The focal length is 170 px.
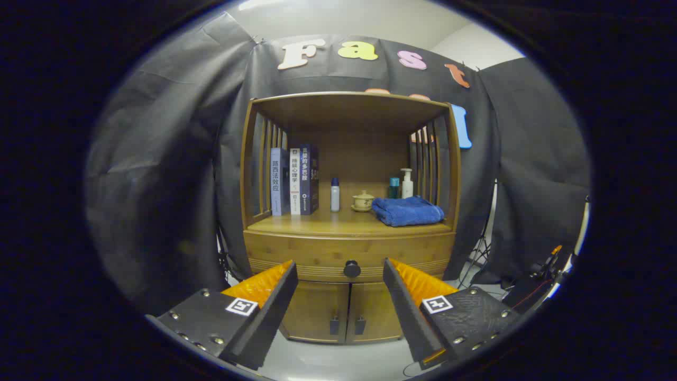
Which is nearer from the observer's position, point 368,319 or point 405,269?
point 405,269

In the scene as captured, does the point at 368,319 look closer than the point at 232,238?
Yes

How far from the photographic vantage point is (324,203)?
73.5 cm

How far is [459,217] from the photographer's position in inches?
31.96

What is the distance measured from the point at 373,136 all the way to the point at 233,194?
0.675m

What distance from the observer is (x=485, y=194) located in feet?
2.599

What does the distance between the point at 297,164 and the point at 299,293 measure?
454mm

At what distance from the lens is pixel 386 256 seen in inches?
14.75

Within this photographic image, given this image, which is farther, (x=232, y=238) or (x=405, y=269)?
(x=232, y=238)

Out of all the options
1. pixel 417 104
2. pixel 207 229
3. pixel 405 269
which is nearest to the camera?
pixel 405 269

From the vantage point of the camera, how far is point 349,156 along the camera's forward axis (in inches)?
28.14

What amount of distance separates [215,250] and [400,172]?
3.043ft

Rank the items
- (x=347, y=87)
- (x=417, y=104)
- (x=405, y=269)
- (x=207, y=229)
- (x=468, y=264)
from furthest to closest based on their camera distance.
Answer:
(x=468, y=264) > (x=347, y=87) > (x=207, y=229) > (x=417, y=104) > (x=405, y=269)

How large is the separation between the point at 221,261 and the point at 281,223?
55.8 cm

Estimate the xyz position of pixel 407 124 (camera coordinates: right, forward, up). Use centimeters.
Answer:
(24.0, 54.9, 30.9)

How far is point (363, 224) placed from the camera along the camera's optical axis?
1.494 ft

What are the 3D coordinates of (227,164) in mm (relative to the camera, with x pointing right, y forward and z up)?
(-501, 627, 168)

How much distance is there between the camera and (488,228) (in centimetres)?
90.8

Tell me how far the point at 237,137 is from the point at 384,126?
63.3 cm

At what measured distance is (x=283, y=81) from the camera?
634mm

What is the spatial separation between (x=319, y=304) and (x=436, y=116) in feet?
2.418

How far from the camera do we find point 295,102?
397 millimetres

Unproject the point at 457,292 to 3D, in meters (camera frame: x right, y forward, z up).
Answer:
(0.067, 0.068, -0.063)
